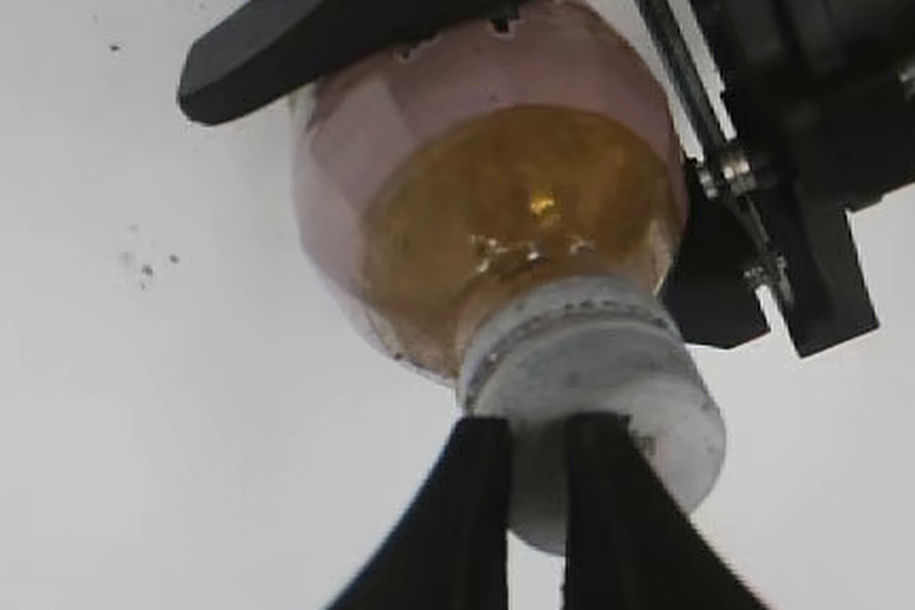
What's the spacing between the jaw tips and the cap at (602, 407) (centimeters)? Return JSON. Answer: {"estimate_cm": 1.5}
